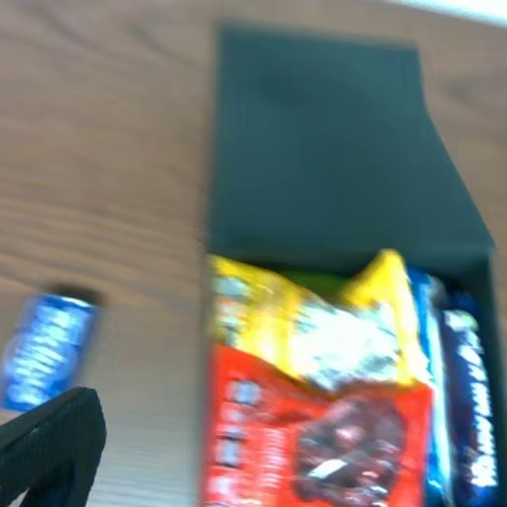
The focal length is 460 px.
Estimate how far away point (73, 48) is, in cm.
39.1
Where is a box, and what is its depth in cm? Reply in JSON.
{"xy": [338, 188], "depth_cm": 33.9}
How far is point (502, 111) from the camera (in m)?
0.461
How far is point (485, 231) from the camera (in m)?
0.331
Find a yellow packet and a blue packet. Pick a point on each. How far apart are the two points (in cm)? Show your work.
Yellow packet: at (338, 345), depth ≈ 30.6 cm
Blue packet: at (54, 331), depth ≈ 30.5 cm
Difference across the image ≈ 19.1 cm
Depth difference = 30.6 − 30.5 = 0.1 cm
Straight-line distance = √(difference across the image² + depth difference²) = √(19.1² + 0.1²) = 19.1 cm
